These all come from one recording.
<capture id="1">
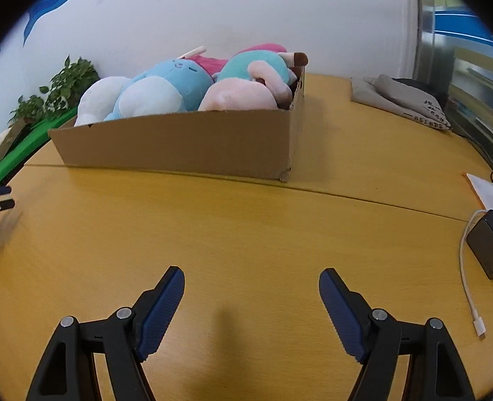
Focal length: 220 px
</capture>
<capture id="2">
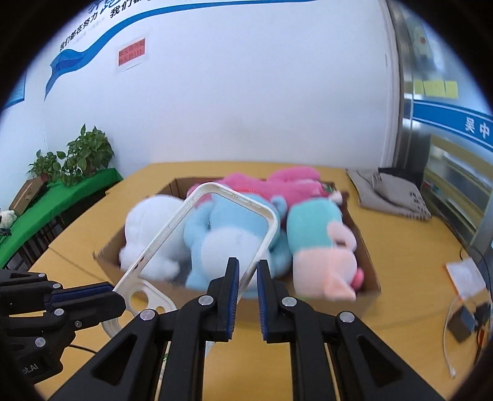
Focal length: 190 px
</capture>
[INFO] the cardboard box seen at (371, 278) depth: 21 centimetres
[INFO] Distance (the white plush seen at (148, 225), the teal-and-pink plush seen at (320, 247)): 26 centimetres
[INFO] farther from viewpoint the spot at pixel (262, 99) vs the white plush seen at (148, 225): the spot at pixel (262, 99)
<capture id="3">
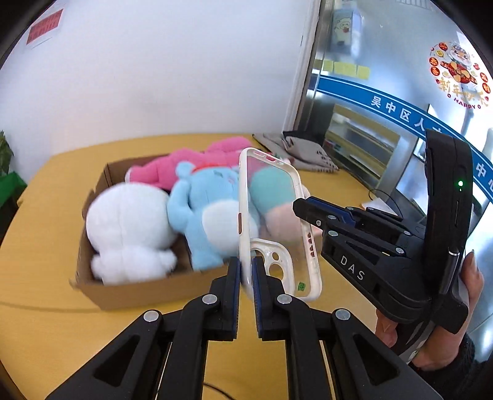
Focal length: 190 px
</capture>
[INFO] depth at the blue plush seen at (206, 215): 27 centimetres
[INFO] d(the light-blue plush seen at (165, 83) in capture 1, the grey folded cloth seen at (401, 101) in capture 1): 54 centimetres
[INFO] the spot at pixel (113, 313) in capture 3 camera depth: 21 centimetres
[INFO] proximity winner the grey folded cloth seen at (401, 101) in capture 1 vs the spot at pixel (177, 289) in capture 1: the spot at pixel (177, 289) in capture 1
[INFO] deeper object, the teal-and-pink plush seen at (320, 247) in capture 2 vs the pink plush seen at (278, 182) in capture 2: the pink plush
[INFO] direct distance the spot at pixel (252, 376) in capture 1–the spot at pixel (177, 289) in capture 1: 7 centimetres
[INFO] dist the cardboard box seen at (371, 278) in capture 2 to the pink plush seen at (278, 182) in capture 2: 28 centimetres
